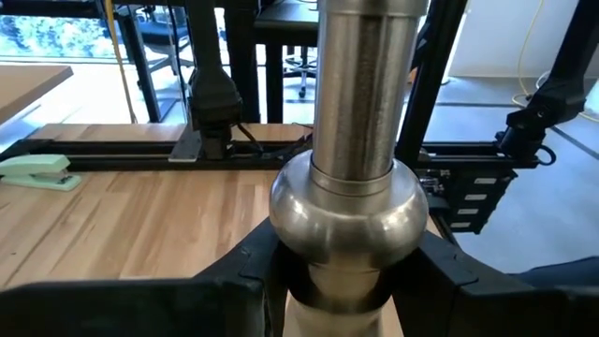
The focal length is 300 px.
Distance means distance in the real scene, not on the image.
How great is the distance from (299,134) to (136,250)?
1.302 feet

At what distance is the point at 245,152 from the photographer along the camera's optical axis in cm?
61.1

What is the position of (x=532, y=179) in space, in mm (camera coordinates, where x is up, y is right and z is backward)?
(-55, 1531, -1997)

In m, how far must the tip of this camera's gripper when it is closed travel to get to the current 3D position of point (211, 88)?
0.436

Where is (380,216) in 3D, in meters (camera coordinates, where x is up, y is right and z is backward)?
(-0.010, 0.018, -0.068)

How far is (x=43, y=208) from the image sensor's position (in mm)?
483

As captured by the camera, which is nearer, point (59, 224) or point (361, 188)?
point (361, 188)

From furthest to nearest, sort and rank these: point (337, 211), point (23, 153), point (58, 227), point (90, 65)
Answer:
point (90, 65)
point (23, 153)
point (58, 227)
point (337, 211)

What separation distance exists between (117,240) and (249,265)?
465 millimetres

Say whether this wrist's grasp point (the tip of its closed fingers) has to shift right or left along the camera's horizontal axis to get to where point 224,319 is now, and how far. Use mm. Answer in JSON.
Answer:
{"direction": "left", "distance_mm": 21}

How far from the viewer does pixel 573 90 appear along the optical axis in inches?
20.66

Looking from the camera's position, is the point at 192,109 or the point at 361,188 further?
the point at 192,109

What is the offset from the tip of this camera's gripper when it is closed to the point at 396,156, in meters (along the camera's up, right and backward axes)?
(0.048, 0.180, -0.503)

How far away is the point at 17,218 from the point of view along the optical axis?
46.1 centimetres

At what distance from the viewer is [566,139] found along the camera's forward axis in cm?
251.5

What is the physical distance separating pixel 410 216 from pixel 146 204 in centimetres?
52.2

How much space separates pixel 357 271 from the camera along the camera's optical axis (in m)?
0.070

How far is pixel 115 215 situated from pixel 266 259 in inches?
19.96

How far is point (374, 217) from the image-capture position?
0.222 feet

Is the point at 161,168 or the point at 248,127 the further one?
the point at 248,127

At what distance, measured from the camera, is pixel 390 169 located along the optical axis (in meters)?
0.073

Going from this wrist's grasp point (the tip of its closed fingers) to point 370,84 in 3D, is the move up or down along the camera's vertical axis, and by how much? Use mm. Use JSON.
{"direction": "up", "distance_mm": 36}

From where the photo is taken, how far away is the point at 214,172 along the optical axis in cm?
58.6

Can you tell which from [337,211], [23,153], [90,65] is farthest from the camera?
[90,65]

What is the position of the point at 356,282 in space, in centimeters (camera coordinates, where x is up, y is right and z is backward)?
(-2.8, 1.4, -7.6)

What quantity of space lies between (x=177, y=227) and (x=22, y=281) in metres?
0.190

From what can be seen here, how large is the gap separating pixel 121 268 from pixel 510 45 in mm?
3478
